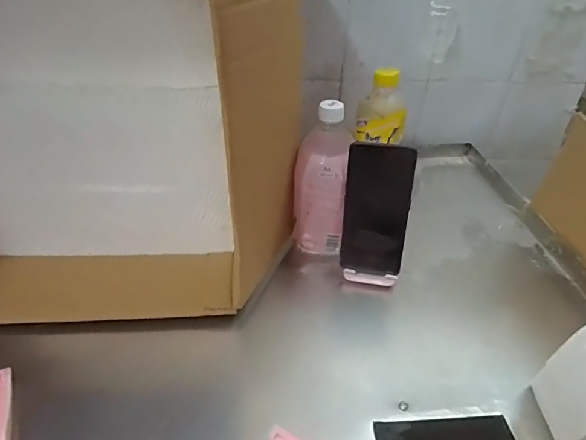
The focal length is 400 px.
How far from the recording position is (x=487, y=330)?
45.4 cm

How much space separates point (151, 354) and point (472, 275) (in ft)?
1.473

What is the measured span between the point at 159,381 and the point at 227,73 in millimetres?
456

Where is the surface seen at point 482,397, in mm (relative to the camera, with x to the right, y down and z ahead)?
(190, 178, 400)

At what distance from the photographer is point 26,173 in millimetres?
441

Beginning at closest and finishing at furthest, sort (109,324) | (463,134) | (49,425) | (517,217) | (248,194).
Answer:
(248,194), (109,324), (49,425), (517,217), (463,134)

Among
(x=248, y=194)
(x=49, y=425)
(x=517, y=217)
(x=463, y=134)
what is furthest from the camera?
(x=463, y=134)

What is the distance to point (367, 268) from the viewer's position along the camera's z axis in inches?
19.86

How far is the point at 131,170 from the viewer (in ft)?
1.615

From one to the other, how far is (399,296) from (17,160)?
0.462 meters

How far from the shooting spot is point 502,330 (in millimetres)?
451

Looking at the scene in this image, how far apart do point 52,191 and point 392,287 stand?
423 mm

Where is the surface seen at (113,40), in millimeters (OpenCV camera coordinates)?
(-184, -184, 412)

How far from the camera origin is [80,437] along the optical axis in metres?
0.530

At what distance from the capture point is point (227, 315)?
46.1 cm

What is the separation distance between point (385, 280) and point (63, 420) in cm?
45.3

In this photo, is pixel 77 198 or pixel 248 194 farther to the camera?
pixel 77 198

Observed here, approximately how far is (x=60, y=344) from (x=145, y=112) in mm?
296

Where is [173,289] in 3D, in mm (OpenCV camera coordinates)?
(-157, 91, 527)

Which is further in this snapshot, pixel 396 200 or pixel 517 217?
pixel 517 217

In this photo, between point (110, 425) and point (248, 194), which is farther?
point (110, 425)

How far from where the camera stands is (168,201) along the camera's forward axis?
576 mm

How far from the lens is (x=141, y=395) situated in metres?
0.567
